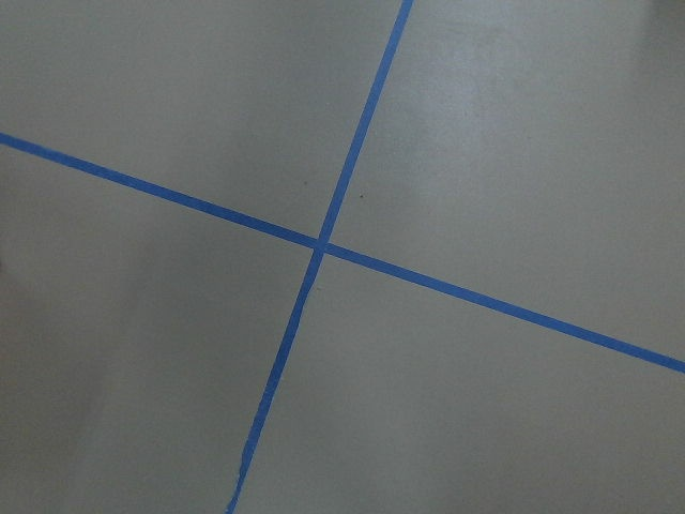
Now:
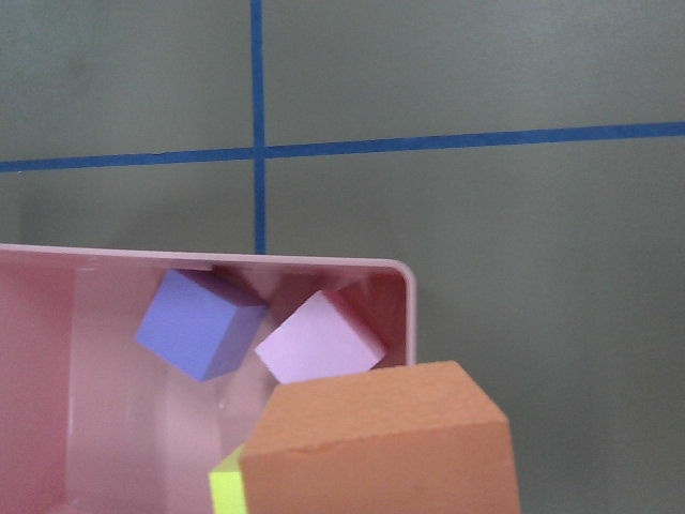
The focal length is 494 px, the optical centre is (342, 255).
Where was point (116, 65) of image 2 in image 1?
out of view
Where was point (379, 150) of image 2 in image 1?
[20, 149]
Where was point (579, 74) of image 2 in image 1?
[188, 152]
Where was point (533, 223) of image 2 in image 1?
[112, 249]
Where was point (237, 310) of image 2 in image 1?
out of view
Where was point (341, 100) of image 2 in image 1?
[7, 97]
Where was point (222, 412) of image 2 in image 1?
out of view
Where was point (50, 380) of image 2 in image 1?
out of view
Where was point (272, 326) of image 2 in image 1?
out of view
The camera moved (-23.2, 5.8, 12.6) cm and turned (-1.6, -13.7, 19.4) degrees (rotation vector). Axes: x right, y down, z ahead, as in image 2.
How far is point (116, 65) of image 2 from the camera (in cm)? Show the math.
Match in image 1: out of view, so can't triangulate
Depth ≈ 45.1 cm
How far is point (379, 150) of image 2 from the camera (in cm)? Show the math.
Match in image 1: (20, 149)
Lens distortion: small
Corrected for the turn = (20, 149) rotated by (1.6, 13.7, -19.4) degrees = (149, 230)
Shift in x = 149 - 379 = -230 px
Pixels from centre = 149 - 342 = -193 px
Depth = (focal length · move right - pixels from centre · move ahead) / shift = (494 · (-23.2) - (-193) · 12.6) / (-230) = (-11460.8 - (-2431.8)) / (-230) = -9029 / (-230) = 39.3 cm
